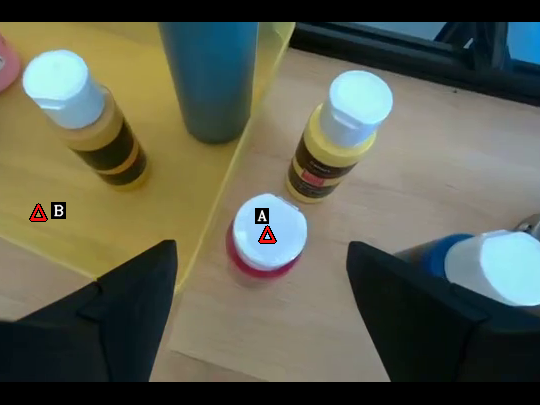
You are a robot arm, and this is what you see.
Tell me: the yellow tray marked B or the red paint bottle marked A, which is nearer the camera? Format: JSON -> {"value": "red paint bottle"}
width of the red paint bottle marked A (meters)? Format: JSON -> {"value_m": 0.028}
